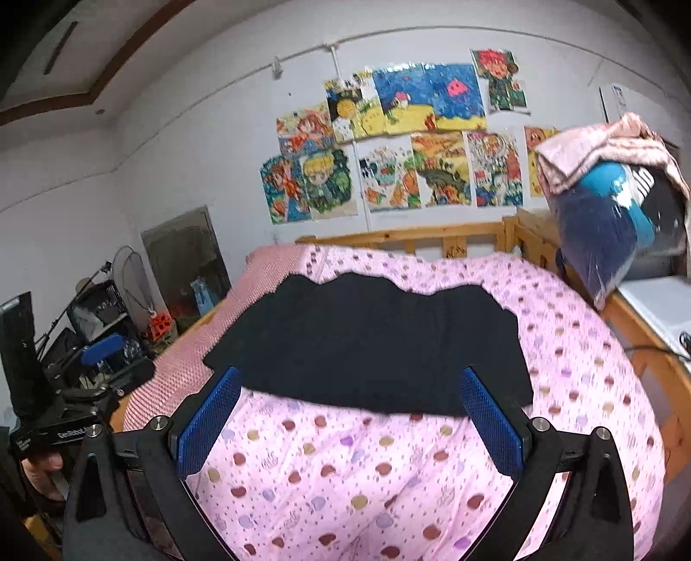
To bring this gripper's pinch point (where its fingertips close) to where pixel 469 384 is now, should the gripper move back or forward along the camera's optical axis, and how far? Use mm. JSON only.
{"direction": "back", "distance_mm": 28}

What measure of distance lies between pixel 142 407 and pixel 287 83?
1545 millimetres

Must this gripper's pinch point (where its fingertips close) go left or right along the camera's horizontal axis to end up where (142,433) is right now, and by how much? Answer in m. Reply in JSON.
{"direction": "left", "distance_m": 0.067}

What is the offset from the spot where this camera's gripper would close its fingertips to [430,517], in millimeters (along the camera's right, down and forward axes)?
(83, 198, 69)

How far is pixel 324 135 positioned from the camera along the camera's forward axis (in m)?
1.204

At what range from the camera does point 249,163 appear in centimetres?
137.1

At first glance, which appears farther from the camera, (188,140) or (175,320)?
(175,320)

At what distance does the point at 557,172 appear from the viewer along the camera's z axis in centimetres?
48.8

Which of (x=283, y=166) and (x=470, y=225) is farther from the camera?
(x=283, y=166)

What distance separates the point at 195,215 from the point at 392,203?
4.489 ft

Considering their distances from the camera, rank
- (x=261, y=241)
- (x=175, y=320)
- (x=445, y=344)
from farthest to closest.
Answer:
(x=175, y=320)
(x=261, y=241)
(x=445, y=344)

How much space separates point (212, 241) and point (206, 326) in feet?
4.312

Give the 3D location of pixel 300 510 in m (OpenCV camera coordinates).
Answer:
(-0.056, 0.240, 0.222)

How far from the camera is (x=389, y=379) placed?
1.172ft

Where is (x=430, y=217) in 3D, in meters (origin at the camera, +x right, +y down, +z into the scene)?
(0.399, -0.383, 1.267)

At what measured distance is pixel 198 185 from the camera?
1507mm

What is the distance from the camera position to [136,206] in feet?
5.646

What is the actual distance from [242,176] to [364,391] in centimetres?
151.8

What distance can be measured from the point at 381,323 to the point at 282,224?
1.219 metres

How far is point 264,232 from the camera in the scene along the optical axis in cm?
155.8

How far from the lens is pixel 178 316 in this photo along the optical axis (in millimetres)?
2159

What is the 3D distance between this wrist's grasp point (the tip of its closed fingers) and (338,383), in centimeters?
24.2

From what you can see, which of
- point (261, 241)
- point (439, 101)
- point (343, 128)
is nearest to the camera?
point (439, 101)

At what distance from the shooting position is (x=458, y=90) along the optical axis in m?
0.937

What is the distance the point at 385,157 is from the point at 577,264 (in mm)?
999

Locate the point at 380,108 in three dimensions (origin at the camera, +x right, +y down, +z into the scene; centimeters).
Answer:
(14.3, -90.2, 107.2)

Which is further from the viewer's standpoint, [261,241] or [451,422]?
[261,241]
